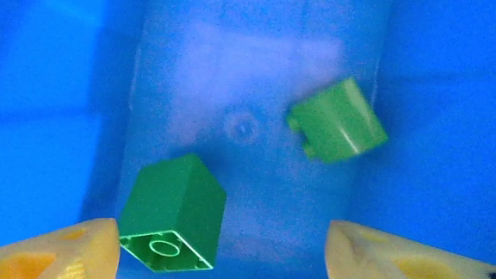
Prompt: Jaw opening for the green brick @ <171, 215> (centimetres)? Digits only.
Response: 4.4

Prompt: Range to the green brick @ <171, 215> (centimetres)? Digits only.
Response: 13.4

